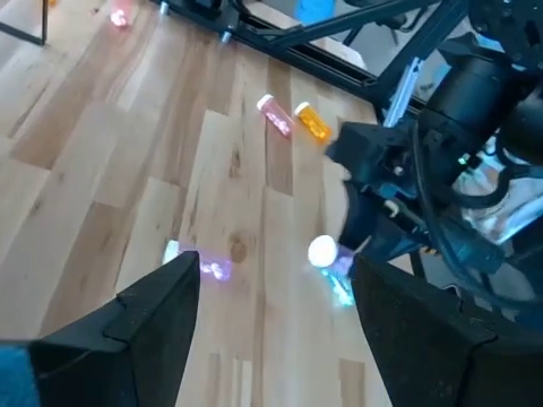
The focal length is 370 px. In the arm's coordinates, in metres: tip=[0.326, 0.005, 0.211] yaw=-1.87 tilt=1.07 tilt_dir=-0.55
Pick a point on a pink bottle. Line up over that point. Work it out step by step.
Pink bottle: at (268, 106)
Spot straight below the gripper: (140, 404)
Error right in the picture ≈ 0.106 m
Error up in the picture ≈ 0.388 m
Picture right, in the arm's axes = (cos(yaw), sin(yaw)) = (cos(-1.87), sin(-1.87)) = (-0.295, -0.956)
Picture up, in the arm's axes = (-sin(yaw), cos(yaw)) = (0.956, -0.295)
Move = error right * picture right + error up * picture up = 0.106 * (-0.295, -0.956) + 0.388 * (0.956, -0.295) = (0.340, -0.216) m
Goal = tip + move = (0.326, 0.005) + (0.340, -0.216) = (0.666, -0.211) m
Length of the move = sqrt(0.340^2 + (-0.216)^2) = 0.403 m
Lined up before moving (within 0.02 m)? 0.403 >= 0.02, so no
